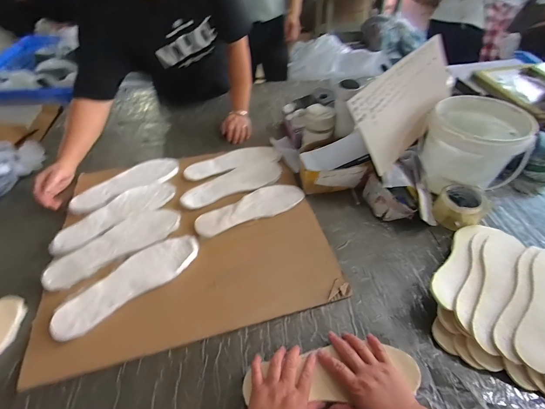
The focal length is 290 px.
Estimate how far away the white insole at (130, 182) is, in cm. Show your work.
Edges: (68, 206), (178, 162)
Real size ≈ 31.4 cm
Size in the image = √((178 − 68)² + (206 − 162)²) = 118 px
Distance = focal length × real size / size in the image = 290 × 31.4 / 118 = 77.2 cm
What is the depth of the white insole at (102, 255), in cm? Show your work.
Edges: (41, 282), (178, 212)
Real size ≈ 34.4 cm
Size in the image = √((178 − 41)² + (282 − 212)²) = 154 px
Distance = focal length × real size / size in the image = 290 × 34.4 / 154 = 64.8 cm
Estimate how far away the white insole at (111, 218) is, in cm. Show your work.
Edges: (48, 249), (174, 187)
Real size ≈ 34.2 cm
Size in the image = √((174 − 48)² + (249 − 187)²) = 140 px
Distance = focal length × real size / size in the image = 290 × 34.2 / 140 = 70.8 cm
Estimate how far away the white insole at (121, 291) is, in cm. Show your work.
Edges: (49, 331), (196, 240)
Real size ≈ 35.3 cm
Size in the image = √((196 − 49)² + (331 − 240)²) = 173 px
Distance = focal length × real size / size in the image = 290 × 35.3 / 173 = 59.2 cm
